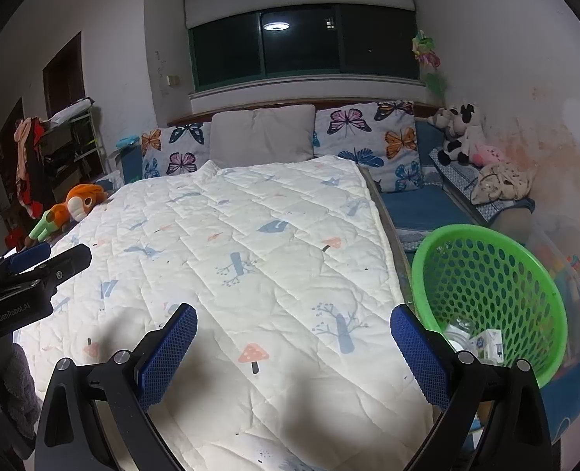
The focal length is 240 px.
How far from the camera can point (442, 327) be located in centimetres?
40.9

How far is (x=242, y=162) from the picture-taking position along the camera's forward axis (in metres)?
1.207

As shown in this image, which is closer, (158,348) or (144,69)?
(158,348)

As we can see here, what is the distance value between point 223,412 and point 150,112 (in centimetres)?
187.8

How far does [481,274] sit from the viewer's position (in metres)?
0.318

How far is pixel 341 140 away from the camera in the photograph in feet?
3.646

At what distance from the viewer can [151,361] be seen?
65mm

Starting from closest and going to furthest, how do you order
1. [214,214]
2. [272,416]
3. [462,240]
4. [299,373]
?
[272,416] → [299,373] → [462,240] → [214,214]

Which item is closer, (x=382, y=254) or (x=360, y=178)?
(x=382, y=254)

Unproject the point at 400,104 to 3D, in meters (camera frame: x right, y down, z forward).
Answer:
(0.580, -0.692, 1.037)

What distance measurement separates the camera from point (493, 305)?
1.008ft

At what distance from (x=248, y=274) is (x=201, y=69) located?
2343mm

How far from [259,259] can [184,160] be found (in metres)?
1.184

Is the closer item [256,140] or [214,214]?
[214,214]

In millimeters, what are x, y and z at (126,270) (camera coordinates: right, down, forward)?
(-262, 55, 317)

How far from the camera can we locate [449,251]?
31.4cm

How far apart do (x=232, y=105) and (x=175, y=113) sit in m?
0.503

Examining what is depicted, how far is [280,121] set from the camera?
1140 mm

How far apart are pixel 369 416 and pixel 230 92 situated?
7.310 feet

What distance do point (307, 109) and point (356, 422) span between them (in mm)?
1255

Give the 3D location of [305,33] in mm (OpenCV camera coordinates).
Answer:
(124, -1739, 1526)

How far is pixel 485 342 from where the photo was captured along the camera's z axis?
27.4cm

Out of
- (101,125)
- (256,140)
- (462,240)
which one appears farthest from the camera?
(101,125)
